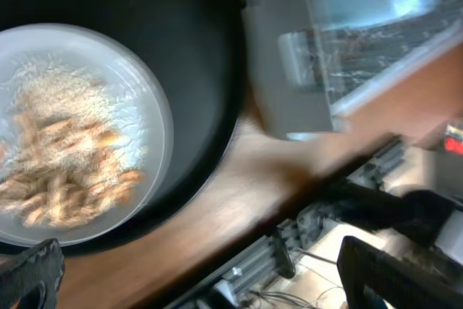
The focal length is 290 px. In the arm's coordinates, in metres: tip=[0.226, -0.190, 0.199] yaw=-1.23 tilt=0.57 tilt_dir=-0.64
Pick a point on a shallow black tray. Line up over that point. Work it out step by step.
Shallow black tray: pixel (179, 29)
Where the gripper would land: (101, 158)
Gap right in the picture ≈ 0.083 m
Gap up in the picture ≈ 0.131 m
Picture right, in the arm's axes = (cos(yaw), sin(yaw)) = (cos(-1.23), sin(-1.23)) = (0.334, -0.942)
Picture up, in the arm's axes = (-sin(yaw), cos(yaw)) = (0.942, 0.334)
Move = gap right · picture right + gap up · picture up = 0.083 · (0.334, -0.942) + 0.131 · (0.942, 0.334) = (0.151, -0.034) m
Target = tip + move = (0.226, -0.190) + (0.151, -0.034) = (0.377, -0.224) m
Distance to move = √(0.151² + (-0.034)²) = 0.155 m
Lined up already (within 0.02 m)? 0.155 ≥ 0.02, so no
